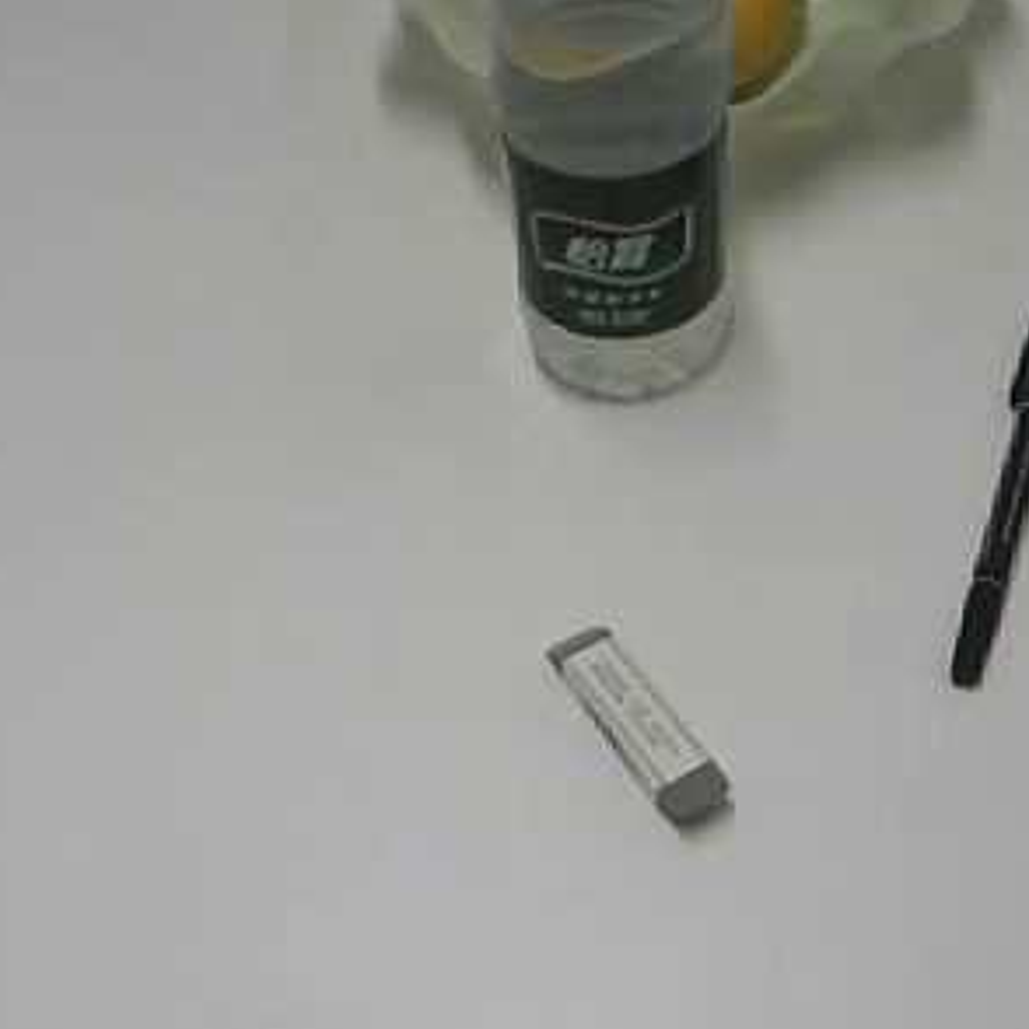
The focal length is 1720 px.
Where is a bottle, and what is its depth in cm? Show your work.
Location: (610, 22)
Edge pixels: (509, 168), (722, 168)
Apparent size = 722 - 509 = 213 px
True size ~ 5.4 cm
Distance = focal length * true size / apparent size = 1720 * 5.4 / 213 = 43.6 cm
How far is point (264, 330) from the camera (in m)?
0.513
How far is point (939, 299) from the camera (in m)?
0.504
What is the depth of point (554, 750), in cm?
41.6
